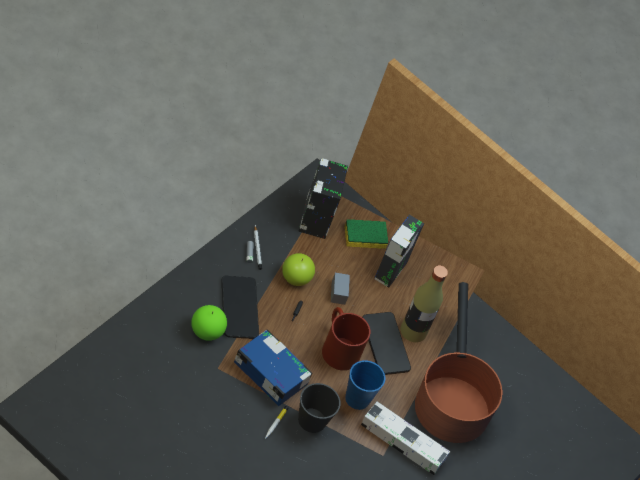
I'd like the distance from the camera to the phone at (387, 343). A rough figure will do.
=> 5.4 meters
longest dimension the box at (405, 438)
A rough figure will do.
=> 0.2 meters
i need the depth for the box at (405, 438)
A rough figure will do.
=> 5.2 meters
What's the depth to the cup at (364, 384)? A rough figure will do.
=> 5.3 meters
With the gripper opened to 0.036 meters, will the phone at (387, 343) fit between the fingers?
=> no
